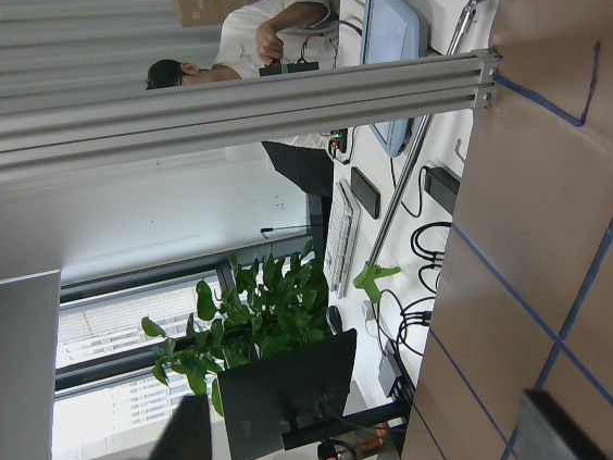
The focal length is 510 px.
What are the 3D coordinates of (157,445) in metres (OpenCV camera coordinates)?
(-0.035, 0.050, 0.120)

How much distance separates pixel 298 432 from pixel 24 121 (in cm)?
98.1

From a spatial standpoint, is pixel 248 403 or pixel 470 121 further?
pixel 248 403

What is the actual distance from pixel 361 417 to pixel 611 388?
79.3 centimetres

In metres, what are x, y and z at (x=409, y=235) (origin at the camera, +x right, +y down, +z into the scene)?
(0.222, 0.012, 1.086)

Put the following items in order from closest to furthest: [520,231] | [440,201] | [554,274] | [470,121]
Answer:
1. [554,274]
2. [520,231]
3. [470,121]
4. [440,201]

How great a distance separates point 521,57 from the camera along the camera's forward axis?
54.1 centimetres

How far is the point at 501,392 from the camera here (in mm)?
723

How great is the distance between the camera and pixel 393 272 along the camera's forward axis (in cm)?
115.8

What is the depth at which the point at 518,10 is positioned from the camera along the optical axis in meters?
0.529

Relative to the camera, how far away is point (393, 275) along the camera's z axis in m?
1.212

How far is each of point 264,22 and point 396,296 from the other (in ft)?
3.040

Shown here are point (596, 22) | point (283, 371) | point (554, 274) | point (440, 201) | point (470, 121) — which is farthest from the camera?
point (283, 371)

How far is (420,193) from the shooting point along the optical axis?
98.0 centimetres

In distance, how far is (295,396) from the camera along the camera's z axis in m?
1.188

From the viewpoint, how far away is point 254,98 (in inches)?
19.80

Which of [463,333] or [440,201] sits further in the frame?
[440,201]

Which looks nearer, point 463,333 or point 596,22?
point 596,22

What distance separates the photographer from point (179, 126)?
49.5cm

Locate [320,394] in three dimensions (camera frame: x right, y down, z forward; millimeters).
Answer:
(33, 396, 1226)

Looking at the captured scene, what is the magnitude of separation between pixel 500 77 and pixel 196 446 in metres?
0.557

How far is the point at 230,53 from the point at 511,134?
1223mm

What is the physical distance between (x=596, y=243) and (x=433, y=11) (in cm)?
49.7
